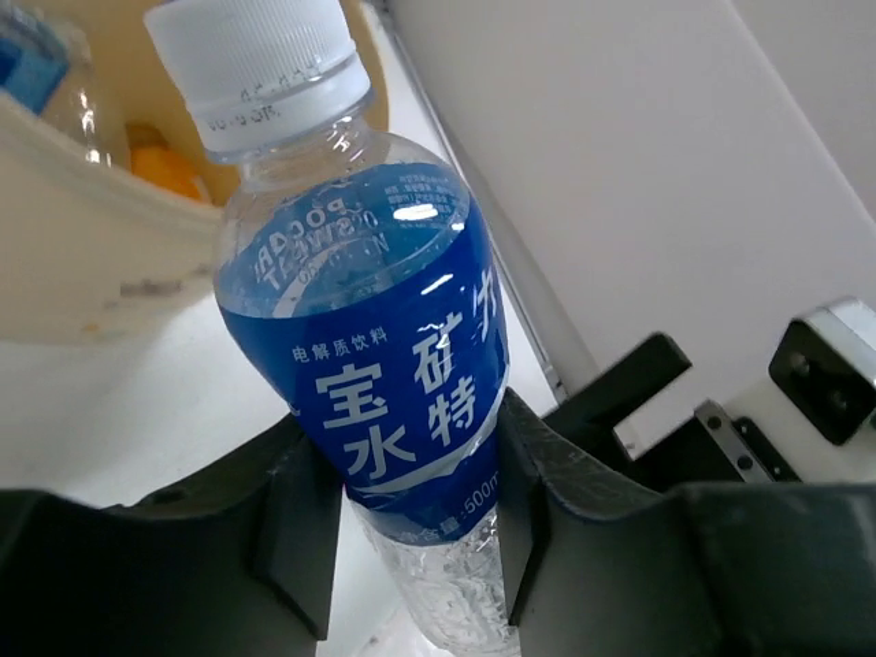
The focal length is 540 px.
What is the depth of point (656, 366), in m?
0.232
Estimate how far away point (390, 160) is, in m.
0.093
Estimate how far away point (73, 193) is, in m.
0.194
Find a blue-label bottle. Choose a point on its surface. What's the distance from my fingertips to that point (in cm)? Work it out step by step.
Where the fingertips would meet: pixel (420, 394), depth ≈ 14.9 cm
Blue-label bottle: pixel (390, 342), depth ≈ 8.8 cm
Ahead = object depth - fingertip depth = 8.8 - 14.9 = -6.1 cm
Right of the fingertips ≈ -0.3 cm
Down from the fingertips ≈ -1.5 cm
Straight-line distance = √(ahead² + right² + down²) = √((-6.1)² + (-0.3)² + (-1.5)²) = 6.3 cm
